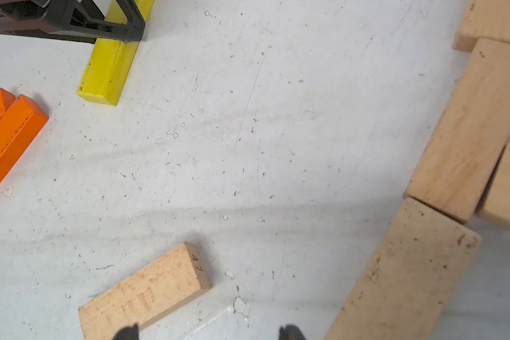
the loose tan block size along longest axis	7.7 cm.
the loose tan block distance from lens	18.8 cm.
the loose tan block width (real)	2.7 cm.
